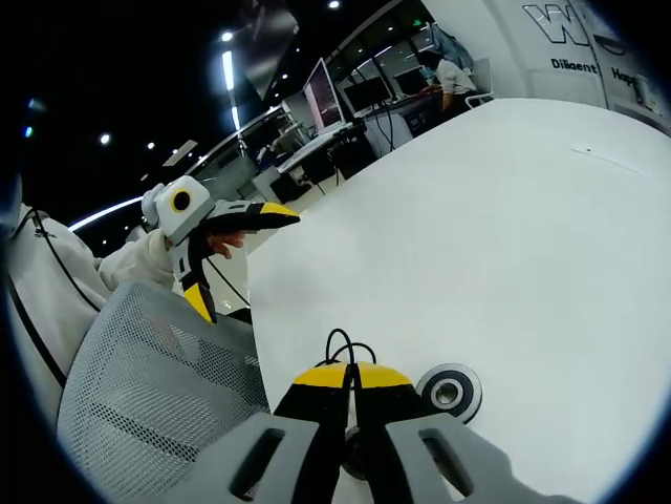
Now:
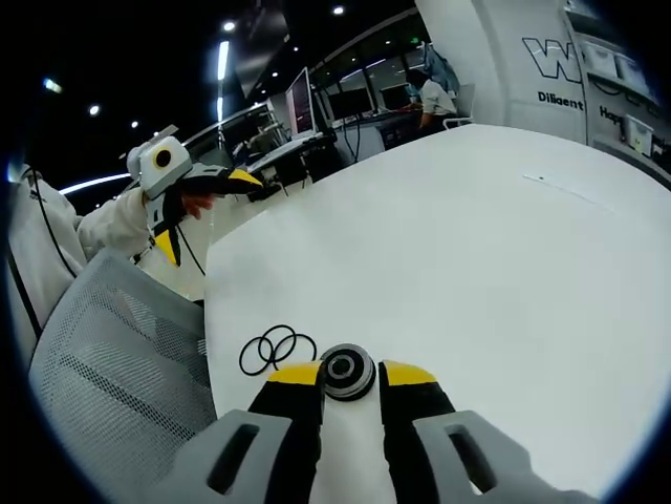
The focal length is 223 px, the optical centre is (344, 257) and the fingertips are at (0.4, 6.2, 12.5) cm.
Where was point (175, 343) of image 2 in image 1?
[221, 366]
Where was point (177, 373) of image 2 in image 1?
[227, 399]
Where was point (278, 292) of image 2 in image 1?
[324, 299]
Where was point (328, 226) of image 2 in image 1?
[366, 224]
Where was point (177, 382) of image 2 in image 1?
[229, 411]
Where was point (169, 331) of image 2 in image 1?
[212, 354]
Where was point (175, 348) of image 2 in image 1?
[222, 371]
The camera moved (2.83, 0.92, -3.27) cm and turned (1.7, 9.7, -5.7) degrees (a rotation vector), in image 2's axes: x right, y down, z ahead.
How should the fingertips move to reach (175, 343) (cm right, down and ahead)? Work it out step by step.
Match in image 1: (221, 366)
Lens distortion: too large to triangulate
Depth: about 21.4 cm
Right of the camera: about -22.3 cm
Down from the camera: about 11.3 cm
From the fingertips = (right, down, depth) - fingertips = (-22.3, 11.3, 21.4) - (0.4, 6.2, 12.5) = (-22.7, 5.1, 8.9) cm
Is that point where the fingertips would close? no
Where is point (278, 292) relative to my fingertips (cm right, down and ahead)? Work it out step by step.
Match in image 1: (324, 299)
Lens distortion: too large to triangulate
Depth: about 26.2 cm
Right of the camera: about -8.1 cm
Down from the camera: about 4.2 cm
From the fingertips = (right, down, depth) - fingertips = (-8.1, 4.2, 26.2) - (0.4, 6.2, 12.5) = (-8.5, -2.0, 13.7) cm
Is that point where the fingertips would close? no
